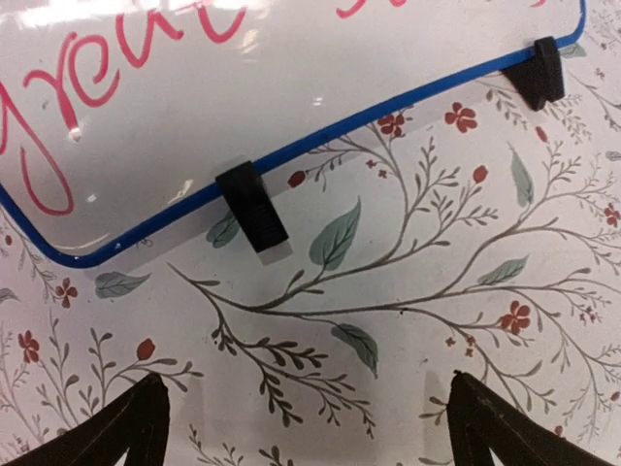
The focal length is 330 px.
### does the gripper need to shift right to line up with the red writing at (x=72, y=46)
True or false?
False

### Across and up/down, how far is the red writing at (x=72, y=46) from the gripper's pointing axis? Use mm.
Left by 74 mm, up by 107 mm

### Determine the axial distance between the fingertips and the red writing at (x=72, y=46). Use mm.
About 29 mm

